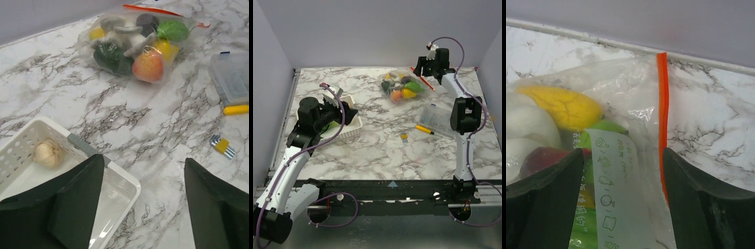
1. What's the z-distance of the white basket @ [5, 167] from the camera?
It's 13 inches away.
2. Which side would I find the white basket @ [5, 167] on relative to my fingers, left or right?
That's left.
